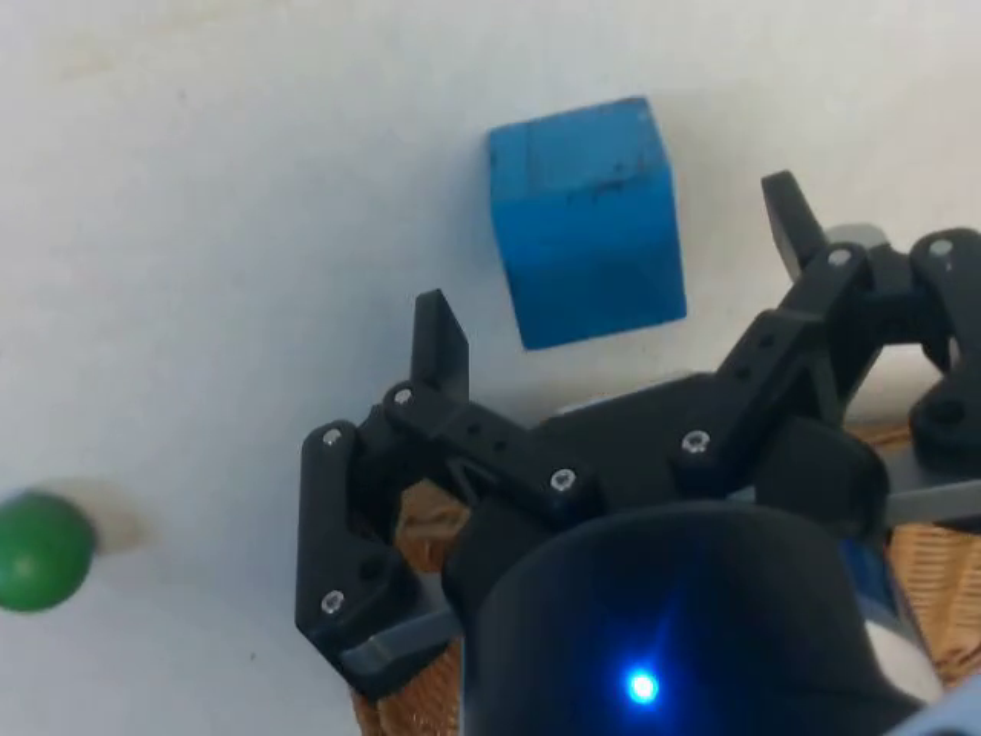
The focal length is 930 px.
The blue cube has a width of 46 mm.
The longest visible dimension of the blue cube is 67 mm.
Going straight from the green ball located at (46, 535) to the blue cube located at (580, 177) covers 245 mm.
